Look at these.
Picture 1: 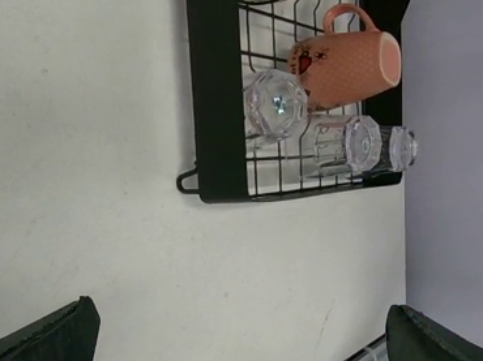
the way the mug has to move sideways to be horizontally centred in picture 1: left.
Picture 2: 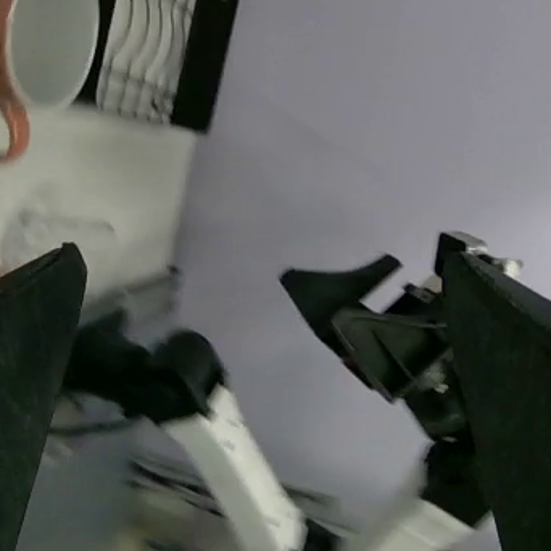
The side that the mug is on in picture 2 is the left.
